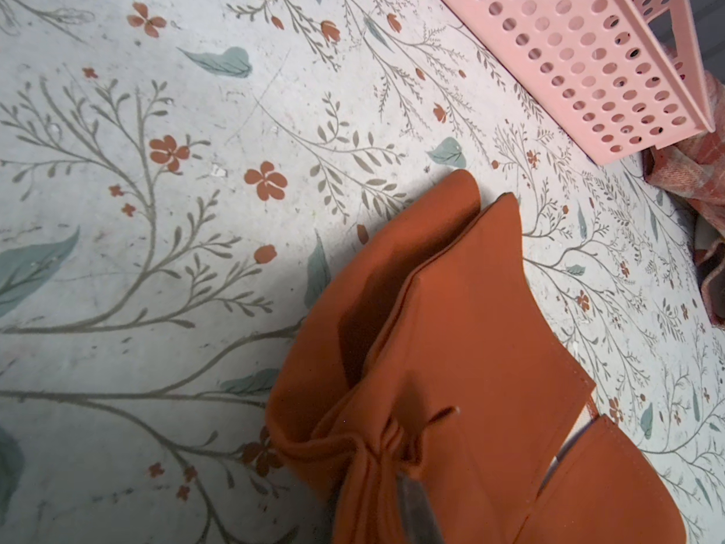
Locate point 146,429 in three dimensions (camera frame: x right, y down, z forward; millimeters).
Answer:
(-64, 44, 116)

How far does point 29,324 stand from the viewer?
0.108 metres

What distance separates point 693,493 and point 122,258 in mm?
429

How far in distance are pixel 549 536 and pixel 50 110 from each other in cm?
27.1

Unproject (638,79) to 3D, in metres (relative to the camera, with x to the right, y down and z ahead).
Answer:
(0.198, -0.129, 0.278)

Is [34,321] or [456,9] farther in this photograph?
[456,9]

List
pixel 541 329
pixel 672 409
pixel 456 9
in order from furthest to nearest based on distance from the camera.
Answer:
pixel 672 409, pixel 456 9, pixel 541 329

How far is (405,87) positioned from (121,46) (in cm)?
13.9

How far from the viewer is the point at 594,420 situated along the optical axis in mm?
253

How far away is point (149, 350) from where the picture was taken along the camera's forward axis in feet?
0.400

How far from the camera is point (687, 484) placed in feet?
1.008

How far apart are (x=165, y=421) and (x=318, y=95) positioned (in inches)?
5.65

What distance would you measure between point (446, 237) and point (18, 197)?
0.169 m

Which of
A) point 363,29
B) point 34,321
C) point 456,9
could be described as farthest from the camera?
point 456,9

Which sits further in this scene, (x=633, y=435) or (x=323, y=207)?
(x=633, y=435)

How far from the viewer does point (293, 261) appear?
0.516 feet

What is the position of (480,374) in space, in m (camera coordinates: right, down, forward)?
(0.060, 0.049, 0.197)

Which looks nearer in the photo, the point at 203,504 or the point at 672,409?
the point at 203,504

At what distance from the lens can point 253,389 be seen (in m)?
0.137

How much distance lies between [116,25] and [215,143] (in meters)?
0.048

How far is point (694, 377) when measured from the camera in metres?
0.370

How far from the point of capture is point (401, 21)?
0.237m

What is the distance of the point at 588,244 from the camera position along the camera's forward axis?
31.0 cm
